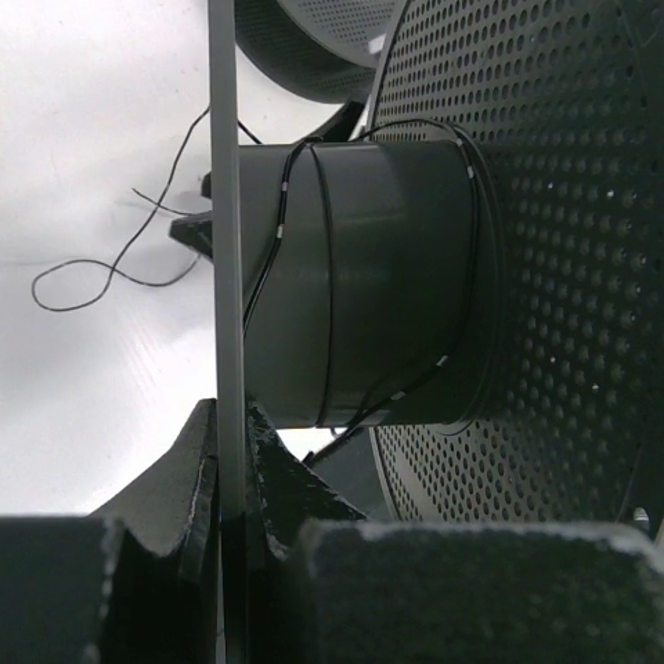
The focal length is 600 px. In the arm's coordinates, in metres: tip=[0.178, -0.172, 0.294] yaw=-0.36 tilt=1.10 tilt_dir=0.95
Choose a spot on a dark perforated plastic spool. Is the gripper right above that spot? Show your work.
Dark perforated plastic spool: at (555, 75)
Where the gripper would land: (51, 425)
Error right in the image ≈ 0.032 m
Error up in the image ≈ 0.062 m
Image right, in the arm's axes = (cos(yaw), sin(yaw)) = (cos(-0.36), sin(-0.36)) = (0.936, -0.352)
Image up, in the arm's axes = (-sin(yaw), cos(yaw)) = (0.352, 0.936)
Move = error right * image right + error up * image up = 0.032 * (0.936, -0.352) + 0.062 * (0.352, 0.936) = (0.052, 0.047) m
Target = tip + move = (0.178, -0.172) + (0.052, 0.047) = (0.230, -0.125) m
Length of the move = sqrt(0.052^2 + 0.047^2) = 0.070 m
Lined up (within 0.02 m)? 0.070 >= 0.02, so no
